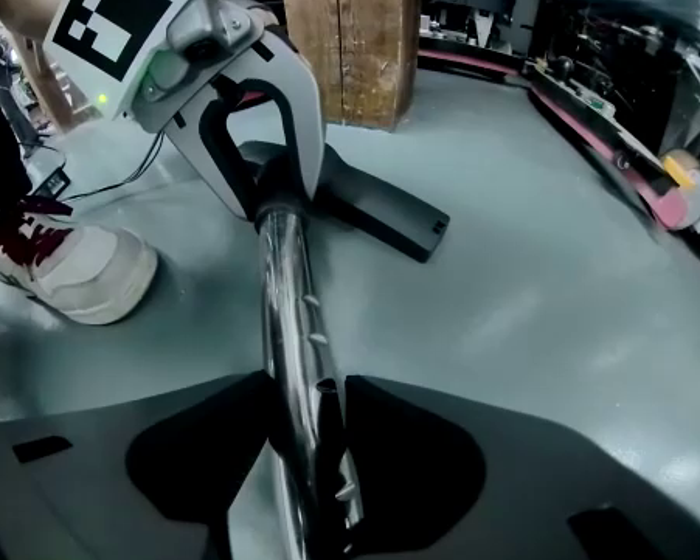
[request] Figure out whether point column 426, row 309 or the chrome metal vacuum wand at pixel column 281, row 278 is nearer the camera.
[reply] the chrome metal vacuum wand at pixel column 281, row 278
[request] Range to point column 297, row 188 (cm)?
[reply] 15.4 cm
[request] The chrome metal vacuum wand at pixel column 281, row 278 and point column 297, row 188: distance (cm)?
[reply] 7.2 cm
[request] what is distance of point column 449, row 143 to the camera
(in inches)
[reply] 11.7 in
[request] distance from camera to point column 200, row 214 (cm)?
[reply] 21.2 cm
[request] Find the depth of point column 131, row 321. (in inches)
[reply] 5.7 in
